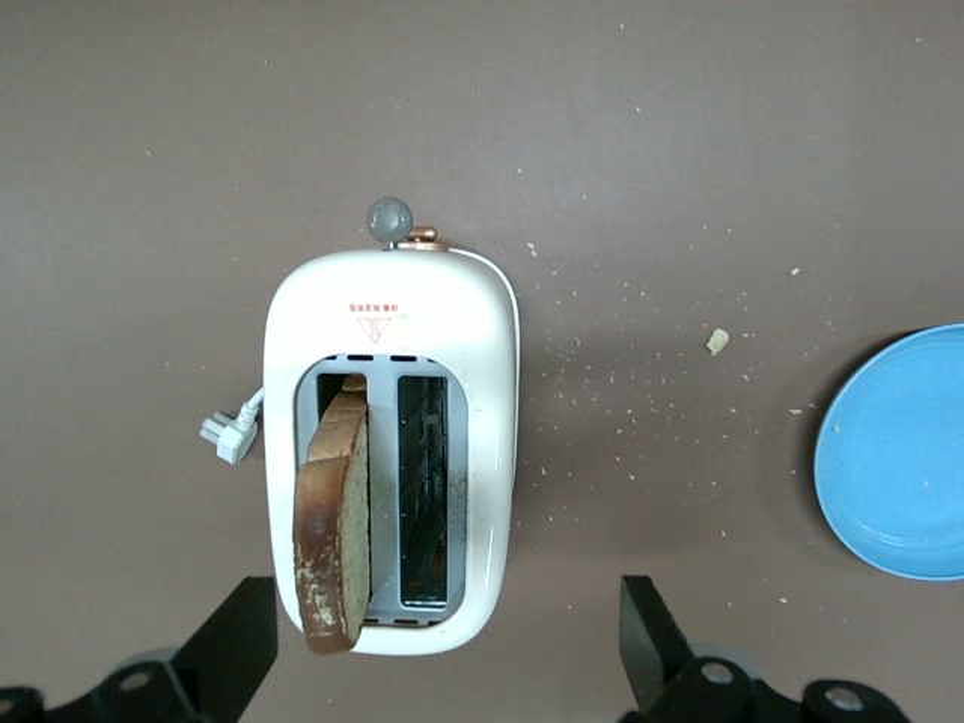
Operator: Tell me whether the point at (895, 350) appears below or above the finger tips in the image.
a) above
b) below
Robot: a
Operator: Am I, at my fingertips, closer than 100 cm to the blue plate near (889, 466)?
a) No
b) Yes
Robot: b
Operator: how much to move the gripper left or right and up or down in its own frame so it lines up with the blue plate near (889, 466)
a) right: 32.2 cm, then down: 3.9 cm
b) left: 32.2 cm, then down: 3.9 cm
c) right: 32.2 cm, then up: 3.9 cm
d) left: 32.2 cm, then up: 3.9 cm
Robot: a
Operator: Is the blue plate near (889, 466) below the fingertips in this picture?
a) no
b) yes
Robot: a
